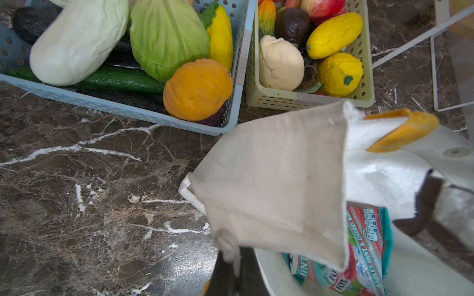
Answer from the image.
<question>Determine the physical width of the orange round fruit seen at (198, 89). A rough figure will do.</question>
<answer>The orange round fruit seen at (198, 89): about 3 in.</answer>
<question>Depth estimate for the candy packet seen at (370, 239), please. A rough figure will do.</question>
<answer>Estimated at 9 in.</answer>
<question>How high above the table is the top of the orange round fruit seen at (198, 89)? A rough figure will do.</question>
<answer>Its top is 5 in up.</answer>
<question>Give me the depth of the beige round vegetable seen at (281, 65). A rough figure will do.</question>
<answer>Looks like 9 in.</answer>
